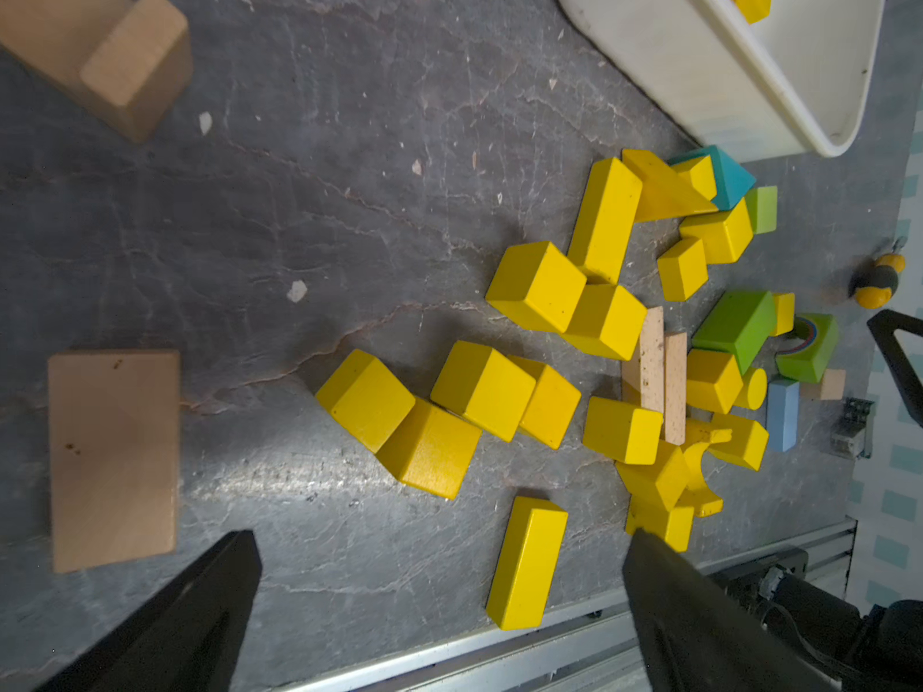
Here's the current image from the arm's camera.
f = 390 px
Input: From the camera's view, which way should the yellow block near (x=514, y=604) be slid if it is meant to get closer to the green block near (x=741, y=320) sideways: left or right?
A) right B) left
Output: A
Input: Tap the green block near (x=741, y=320) on its side nearest the yellow block near (x=514, y=604). Does it scoot left or right as the camera sees it?
A) left B) right
Output: B
Input: Suppose the yellow cube near (x=484, y=387) were placed in the green block near (x=741, y=320)'s spot. Would it appear larger in the camera image than it does now?
A) yes B) no
Output: B
Input: If you slide a sheet of paper up over the printed photo from its bottom edge, which of the yellow cube near (x=484, y=387) or the yellow block near (x=514, y=604) gets hidden first?
A) the yellow block B) the yellow cube
Output: A
